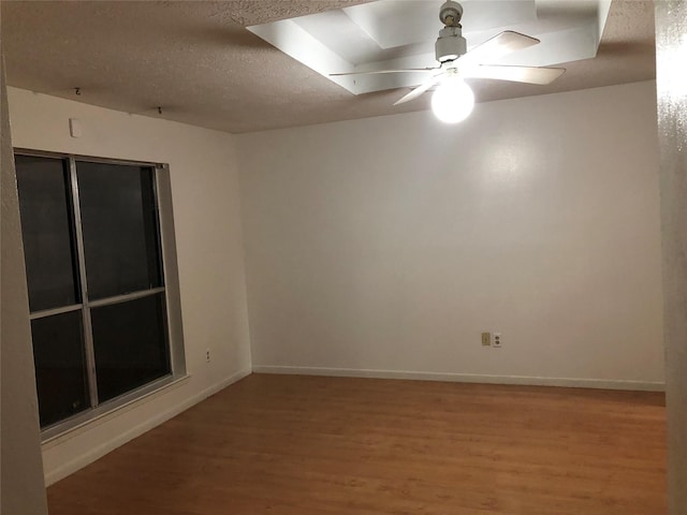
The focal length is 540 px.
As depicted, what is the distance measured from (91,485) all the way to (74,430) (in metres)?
0.40

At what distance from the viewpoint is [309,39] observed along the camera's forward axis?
320 cm

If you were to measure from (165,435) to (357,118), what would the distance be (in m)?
3.11

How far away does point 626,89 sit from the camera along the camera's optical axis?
4191mm

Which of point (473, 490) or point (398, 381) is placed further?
point (398, 381)

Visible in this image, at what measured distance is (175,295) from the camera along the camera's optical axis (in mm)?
4547

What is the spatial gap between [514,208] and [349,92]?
175 cm

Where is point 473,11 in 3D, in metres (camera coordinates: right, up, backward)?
(0.79, 1.49, -3.25)

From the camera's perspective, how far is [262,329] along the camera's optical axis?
18.1 feet

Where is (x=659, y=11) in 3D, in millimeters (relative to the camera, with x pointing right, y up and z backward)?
(696, 542, -1183)

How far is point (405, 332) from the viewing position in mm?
4988

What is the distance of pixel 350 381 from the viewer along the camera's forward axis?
506 cm

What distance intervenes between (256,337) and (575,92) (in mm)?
3708

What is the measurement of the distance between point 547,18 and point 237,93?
203cm

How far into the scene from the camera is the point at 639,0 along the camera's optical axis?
7.80 feet

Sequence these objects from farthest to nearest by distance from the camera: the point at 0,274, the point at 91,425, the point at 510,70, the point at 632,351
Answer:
the point at 632,351, the point at 91,425, the point at 510,70, the point at 0,274

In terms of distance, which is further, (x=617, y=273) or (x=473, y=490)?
(x=617, y=273)

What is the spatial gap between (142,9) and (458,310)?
353 centimetres

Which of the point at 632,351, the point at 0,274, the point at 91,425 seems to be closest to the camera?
the point at 0,274

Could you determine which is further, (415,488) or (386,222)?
(386,222)

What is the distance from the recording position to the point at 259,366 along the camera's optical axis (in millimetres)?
5543

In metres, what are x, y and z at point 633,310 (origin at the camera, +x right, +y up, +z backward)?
(2.33, -0.43, -4.31)

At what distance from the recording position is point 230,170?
5297mm
